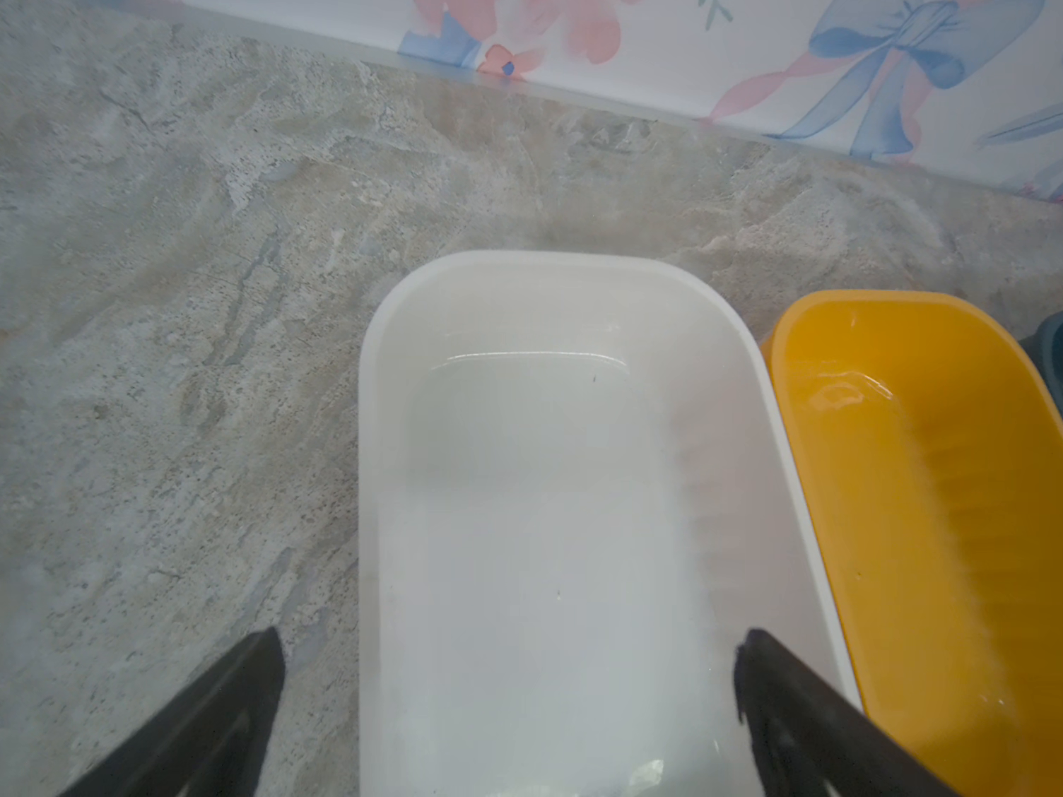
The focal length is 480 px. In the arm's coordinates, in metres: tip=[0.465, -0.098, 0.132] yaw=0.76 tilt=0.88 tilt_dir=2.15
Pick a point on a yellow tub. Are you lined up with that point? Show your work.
Yellow tub: pixel (1020, 677)
Where the gripper would land if lowered vertically: (443, 626)
Offset right in the image ≈ 0.292 m
Offset up in the image ≈ -0.027 m
Image right, in the arm's axes = (cos(yaw), sin(yaw)) = (cos(0.76), sin(0.76)) = (0.725, 0.689)
Image up, in the arm's axes = (-sin(yaw), cos(yaw)) = (-0.689, 0.725)
Move = offset right * image right + offset up * image up = 0.292 * (0.725, 0.689) + (-0.027) * (-0.689, 0.725) = (0.230, 0.182) m
Goal = tip + move = (0.465, -0.098) + (0.230, 0.182) = (0.695, 0.084) m
Distance to move = sqrt(0.230^2 + 0.182^2) = 0.293 m
Lined up (within 0.02 m)? 0.293 >= 0.02, so no
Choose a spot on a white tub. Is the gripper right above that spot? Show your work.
White tub: pixel (586, 521)
Where the gripper would land if lowered vertically: (443, 626)
Offset right in the image ≈ 0.065 m
Offset up in the image ≈ 0.041 m
Image right, in the arm's axes = (cos(yaw), sin(yaw)) = (cos(0.76), sin(0.76)) = (0.725, 0.689)
Image up, in the arm's axes = (-sin(yaw), cos(yaw)) = (-0.689, 0.725)
Move = offset right * image right + offset up * image up = 0.065 * (0.725, 0.689) + 0.041 * (-0.689, 0.725) = (0.019, 0.075) m
Goal = tip + move = (0.465, -0.098) + (0.019, 0.075) = (0.484, -0.023) m
Distance to move = sqrt(0.019^2 + 0.075^2) = 0.077 m
Lined up (within 0.02 m)? 0.077 >= 0.02, so no
